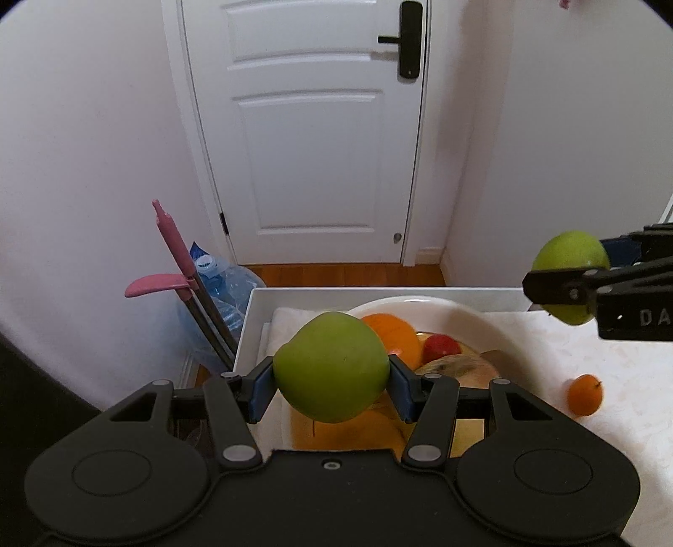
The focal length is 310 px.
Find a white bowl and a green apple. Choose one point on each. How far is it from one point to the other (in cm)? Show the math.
White bowl: at (428, 314), depth: about 26.0 cm
Green apple: at (332, 369), depth: about 11.9 cm
Difference in the image plane: about 8.3 cm
Depth difference = 26.0 - 11.9 = 14.1 cm
Straight-line distance = sqrt(difference in the image plane^2 + depth difference^2) = sqrt(8.3^2 + 14.1^2) = 16.4 cm
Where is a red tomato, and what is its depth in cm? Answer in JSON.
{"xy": [438, 346], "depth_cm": 23.2}
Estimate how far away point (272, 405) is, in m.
0.223
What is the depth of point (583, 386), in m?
0.200
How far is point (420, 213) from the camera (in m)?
1.221
